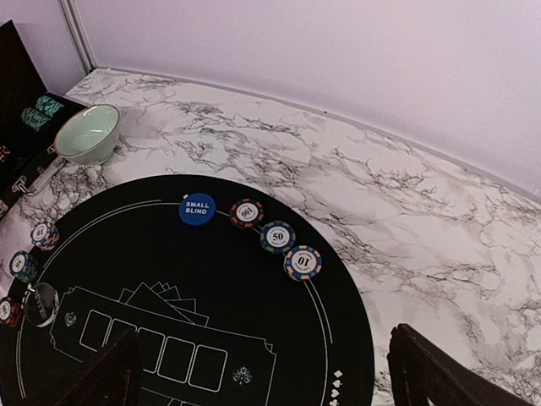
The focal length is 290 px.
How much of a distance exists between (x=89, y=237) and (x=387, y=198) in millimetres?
420

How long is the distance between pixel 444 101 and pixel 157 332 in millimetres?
517

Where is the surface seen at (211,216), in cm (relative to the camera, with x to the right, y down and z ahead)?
(-6.6, 1.9, 36.7)

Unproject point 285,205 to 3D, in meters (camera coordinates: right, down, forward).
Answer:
(0.028, 0.005, 0.379)

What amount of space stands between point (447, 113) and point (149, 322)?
0.524 m

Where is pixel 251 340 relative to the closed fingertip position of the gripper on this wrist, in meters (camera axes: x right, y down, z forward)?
(-0.014, 0.094, 0.189)

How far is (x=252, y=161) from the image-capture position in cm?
42.7

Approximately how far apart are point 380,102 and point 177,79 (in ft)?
1.344

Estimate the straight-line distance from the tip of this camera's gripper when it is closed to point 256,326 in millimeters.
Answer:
214

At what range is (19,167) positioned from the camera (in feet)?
1.387

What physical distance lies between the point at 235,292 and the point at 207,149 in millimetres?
229

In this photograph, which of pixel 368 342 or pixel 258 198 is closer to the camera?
pixel 368 342

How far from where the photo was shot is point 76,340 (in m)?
0.271

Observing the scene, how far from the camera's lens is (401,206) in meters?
0.379

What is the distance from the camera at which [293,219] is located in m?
0.367

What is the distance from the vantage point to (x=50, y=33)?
512 mm

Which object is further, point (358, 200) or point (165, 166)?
point (165, 166)

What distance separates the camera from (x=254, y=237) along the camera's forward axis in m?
0.352

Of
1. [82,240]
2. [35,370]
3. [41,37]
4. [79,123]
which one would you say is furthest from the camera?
[41,37]

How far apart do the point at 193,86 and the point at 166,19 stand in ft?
0.501

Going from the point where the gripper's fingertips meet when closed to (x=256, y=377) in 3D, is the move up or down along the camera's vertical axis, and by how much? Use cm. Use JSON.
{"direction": "down", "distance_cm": 12.7}

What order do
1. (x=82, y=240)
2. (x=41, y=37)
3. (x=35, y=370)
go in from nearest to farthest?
(x=35, y=370) → (x=82, y=240) → (x=41, y=37)

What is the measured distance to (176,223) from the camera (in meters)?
0.364

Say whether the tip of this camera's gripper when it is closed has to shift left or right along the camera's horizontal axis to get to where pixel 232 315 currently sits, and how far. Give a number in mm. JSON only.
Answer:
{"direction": "left", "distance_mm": 35}

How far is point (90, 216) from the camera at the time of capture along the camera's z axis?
14.61 inches

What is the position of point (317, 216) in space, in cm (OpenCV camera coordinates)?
(6.9, 1.9, 37.2)
